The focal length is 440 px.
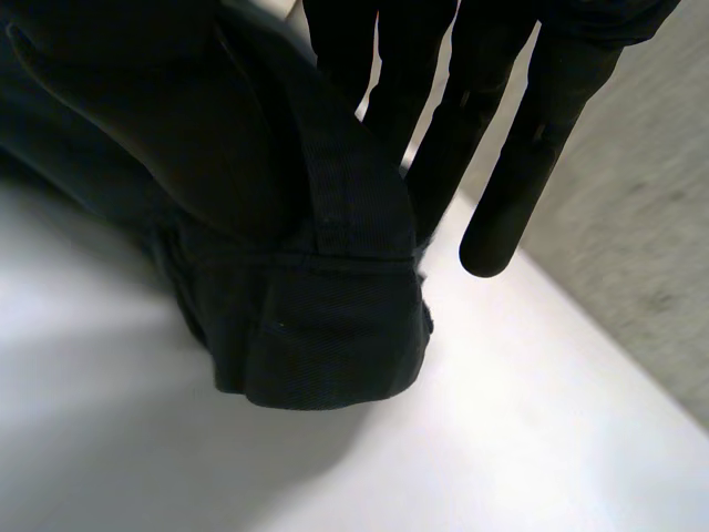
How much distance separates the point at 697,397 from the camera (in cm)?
47.0

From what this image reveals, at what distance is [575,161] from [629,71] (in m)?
0.114

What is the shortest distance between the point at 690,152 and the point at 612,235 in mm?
117

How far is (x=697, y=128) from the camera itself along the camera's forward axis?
46.8cm

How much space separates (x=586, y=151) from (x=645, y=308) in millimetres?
204

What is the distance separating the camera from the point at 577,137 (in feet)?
1.826

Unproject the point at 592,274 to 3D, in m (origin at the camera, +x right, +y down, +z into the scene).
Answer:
(0.305, 0.015, 0.548)

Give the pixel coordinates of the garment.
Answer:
(322,334)

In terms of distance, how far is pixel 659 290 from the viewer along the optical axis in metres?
0.496

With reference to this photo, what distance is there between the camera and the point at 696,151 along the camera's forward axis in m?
0.469

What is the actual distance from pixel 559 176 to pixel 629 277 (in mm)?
155

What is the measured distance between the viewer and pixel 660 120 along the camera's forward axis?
19.36 inches

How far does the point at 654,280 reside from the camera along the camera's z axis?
19.64 inches

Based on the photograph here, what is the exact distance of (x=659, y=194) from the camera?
49.3 cm

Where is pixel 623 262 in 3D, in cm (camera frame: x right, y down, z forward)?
(32.9, 0.0, 52.2)
